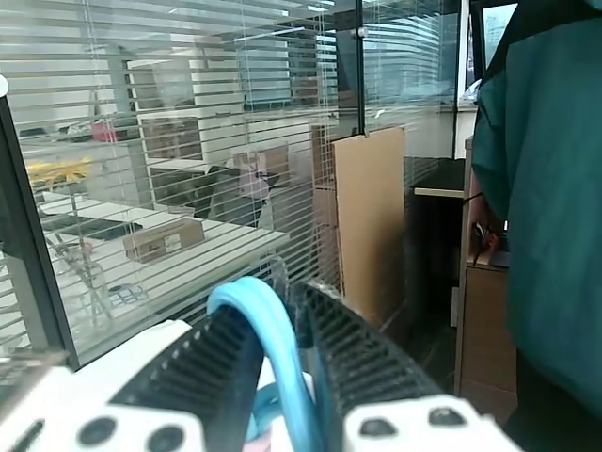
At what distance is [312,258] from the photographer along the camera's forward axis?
1243 millimetres

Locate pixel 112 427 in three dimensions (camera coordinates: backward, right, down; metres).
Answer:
(-0.073, -0.031, 0.035)

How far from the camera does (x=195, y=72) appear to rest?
0.834 metres

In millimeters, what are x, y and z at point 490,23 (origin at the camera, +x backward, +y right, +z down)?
(-2057, 933, -946)

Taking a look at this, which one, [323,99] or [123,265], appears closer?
[123,265]

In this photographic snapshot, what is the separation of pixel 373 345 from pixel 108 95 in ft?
2.376

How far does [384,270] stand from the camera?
1562mm

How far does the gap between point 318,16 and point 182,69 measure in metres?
0.485

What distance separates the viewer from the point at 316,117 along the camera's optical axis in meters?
1.169

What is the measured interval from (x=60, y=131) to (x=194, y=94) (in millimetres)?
271

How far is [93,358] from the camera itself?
29.32 inches

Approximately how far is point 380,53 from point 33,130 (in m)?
1.100

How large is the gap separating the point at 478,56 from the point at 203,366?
2384mm

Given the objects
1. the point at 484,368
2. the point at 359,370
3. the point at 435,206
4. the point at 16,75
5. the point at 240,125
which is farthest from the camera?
the point at 435,206

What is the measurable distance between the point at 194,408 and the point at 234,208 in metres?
0.906

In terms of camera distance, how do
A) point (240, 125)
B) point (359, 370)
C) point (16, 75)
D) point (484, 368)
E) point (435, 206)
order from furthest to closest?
point (435, 206)
point (484, 368)
point (240, 125)
point (16, 75)
point (359, 370)

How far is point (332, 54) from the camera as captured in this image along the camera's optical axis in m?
1.190

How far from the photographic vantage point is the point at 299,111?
111.1cm

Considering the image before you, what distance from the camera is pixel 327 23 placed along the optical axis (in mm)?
1148

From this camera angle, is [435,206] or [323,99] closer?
[323,99]

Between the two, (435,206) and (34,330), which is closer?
(34,330)

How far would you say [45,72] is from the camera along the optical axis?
61.9cm

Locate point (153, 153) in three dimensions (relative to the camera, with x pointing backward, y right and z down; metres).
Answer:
(-0.789, -0.263, -0.124)
